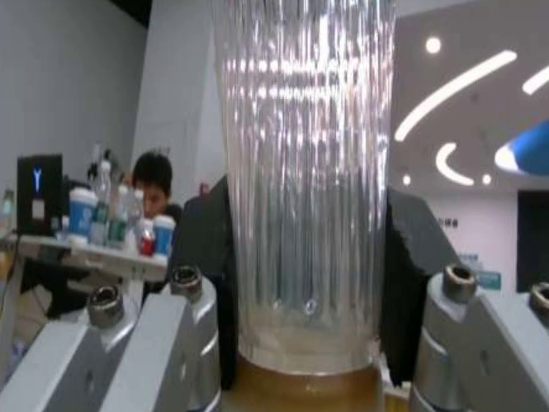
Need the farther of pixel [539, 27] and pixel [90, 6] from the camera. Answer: Of pixel [539, 27] and pixel [90, 6], the more remote from the camera is pixel [90, 6].
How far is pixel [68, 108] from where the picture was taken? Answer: The range from the camera to pixel [68, 108] is 14.1 ft.
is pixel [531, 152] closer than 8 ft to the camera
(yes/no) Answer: no
